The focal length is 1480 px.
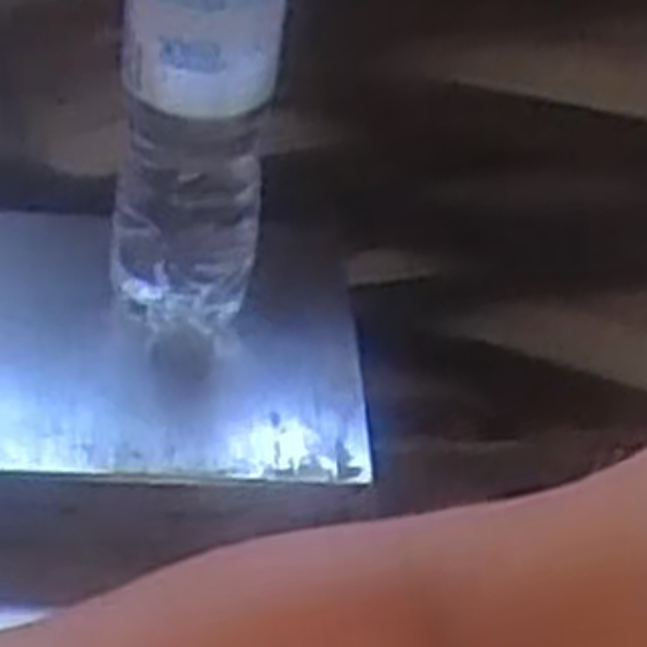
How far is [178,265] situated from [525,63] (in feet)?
1.04

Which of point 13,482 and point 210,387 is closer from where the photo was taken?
point 13,482

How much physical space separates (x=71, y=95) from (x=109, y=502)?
30.5 cm

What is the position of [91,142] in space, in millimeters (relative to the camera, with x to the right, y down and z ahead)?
(-136, -106, 879)

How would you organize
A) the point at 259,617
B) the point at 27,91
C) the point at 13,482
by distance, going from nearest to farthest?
the point at 259,617, the point at 13,482, the point at 27,91

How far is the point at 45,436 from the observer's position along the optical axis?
0.63m

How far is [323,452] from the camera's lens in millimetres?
651

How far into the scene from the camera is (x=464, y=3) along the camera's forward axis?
2.803 feet

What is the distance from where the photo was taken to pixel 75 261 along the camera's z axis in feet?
2.37

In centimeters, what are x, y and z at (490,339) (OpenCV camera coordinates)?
(10.5, 1.1, 96.7)

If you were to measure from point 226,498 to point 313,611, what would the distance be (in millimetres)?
217

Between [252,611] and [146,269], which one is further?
[146,269]

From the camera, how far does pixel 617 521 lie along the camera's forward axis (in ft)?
1.23

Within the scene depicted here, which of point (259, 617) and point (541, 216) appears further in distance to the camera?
point (541, 216)

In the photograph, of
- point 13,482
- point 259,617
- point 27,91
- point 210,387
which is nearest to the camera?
point 259,617

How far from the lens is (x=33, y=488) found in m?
0.62

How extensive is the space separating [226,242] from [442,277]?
0.29 metres

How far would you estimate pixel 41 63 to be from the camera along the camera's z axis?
824 mm

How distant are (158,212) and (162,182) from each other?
0.02 metres

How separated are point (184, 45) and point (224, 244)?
11.0 centimetres

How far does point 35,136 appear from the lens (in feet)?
2.96

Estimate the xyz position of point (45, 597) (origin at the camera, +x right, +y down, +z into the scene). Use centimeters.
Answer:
(-12.8, 12.6, 67.1)

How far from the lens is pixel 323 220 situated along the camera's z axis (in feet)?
2.91
